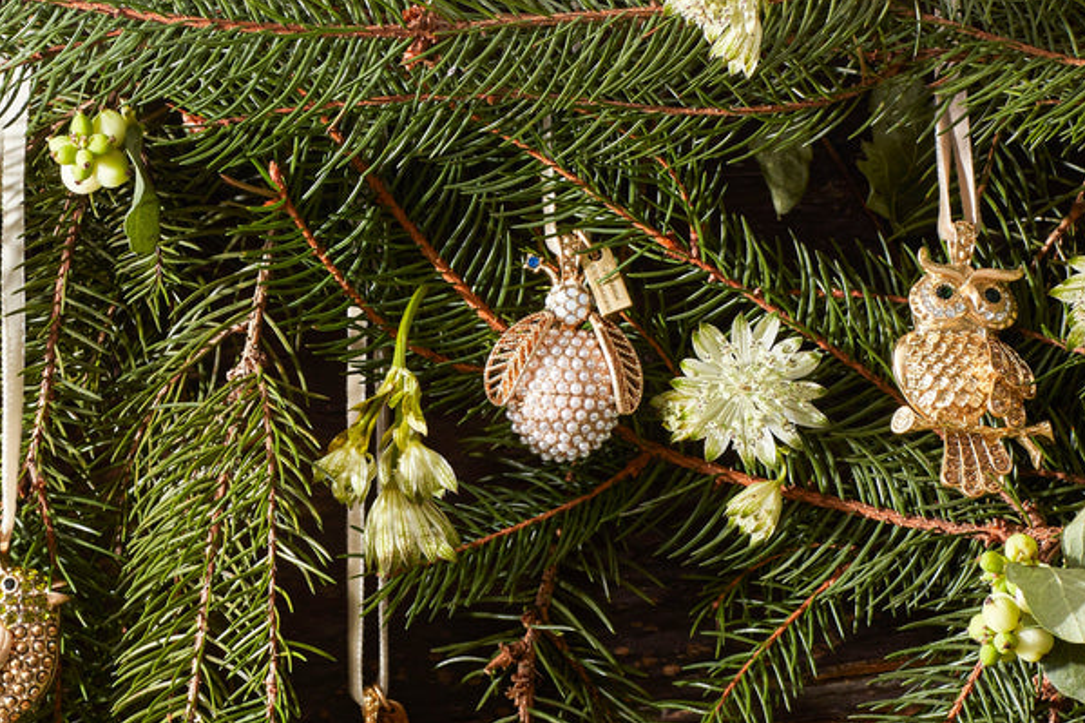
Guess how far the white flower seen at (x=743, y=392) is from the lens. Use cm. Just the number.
44.6
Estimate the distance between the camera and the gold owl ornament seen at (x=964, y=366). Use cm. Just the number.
42.9
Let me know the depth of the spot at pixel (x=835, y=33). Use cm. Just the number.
42.2
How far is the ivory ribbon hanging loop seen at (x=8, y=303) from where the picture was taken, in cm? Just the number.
46.2
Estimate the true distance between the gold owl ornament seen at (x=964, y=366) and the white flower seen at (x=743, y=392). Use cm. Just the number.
4.5
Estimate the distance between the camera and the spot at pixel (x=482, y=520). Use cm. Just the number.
47.2
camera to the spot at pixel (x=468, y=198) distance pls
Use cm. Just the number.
47.9
